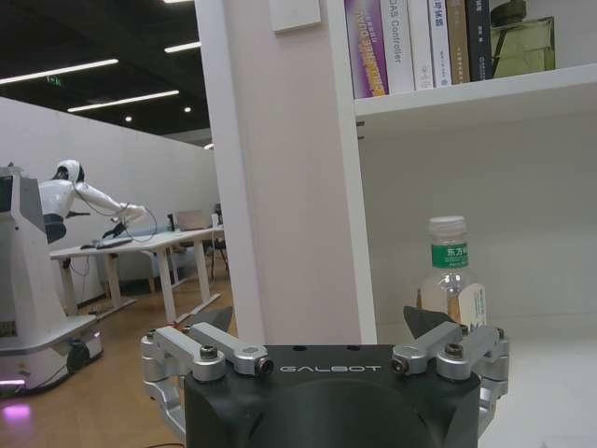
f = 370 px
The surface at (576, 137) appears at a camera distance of 57.6 cm.
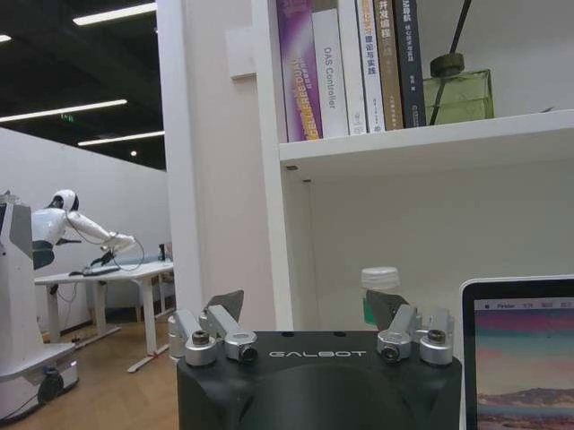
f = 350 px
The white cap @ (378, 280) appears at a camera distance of 37.0 cm.
